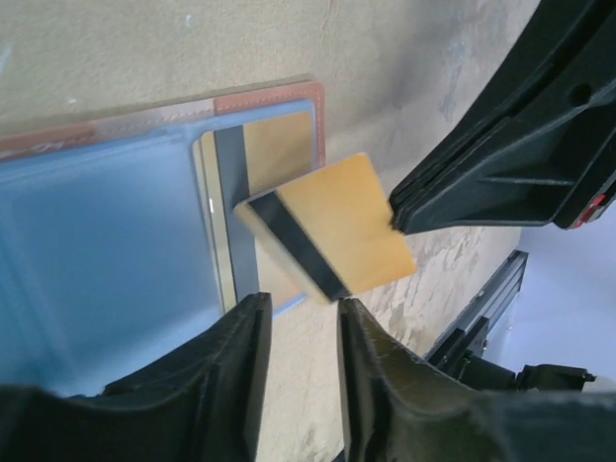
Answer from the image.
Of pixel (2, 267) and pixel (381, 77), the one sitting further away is pixel (381, 77).
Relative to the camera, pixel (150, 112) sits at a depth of 136 mm.
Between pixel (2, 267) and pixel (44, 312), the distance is 17 mm.
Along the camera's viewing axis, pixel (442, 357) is 465 mm out.
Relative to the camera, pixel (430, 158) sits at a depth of 174 mm.
